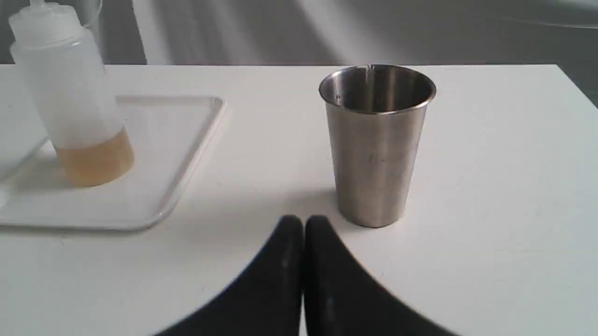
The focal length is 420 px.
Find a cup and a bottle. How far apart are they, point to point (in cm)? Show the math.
Cup: pixel (376, 149), depth ≈ 31.3 cm
Bottle: pixel (75, 98), depth ≈ 40.2 cm
Difference across the image ≈ 27.6 cm
Depth difference = 40.2 - 31.3 = 8.9 cm
Distance = √(difference across the image² + depth difference²) = √(27.6² + 8.9²) = 29.0 cm
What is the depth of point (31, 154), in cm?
48.4
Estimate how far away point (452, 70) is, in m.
0.662
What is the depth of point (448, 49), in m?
1.047
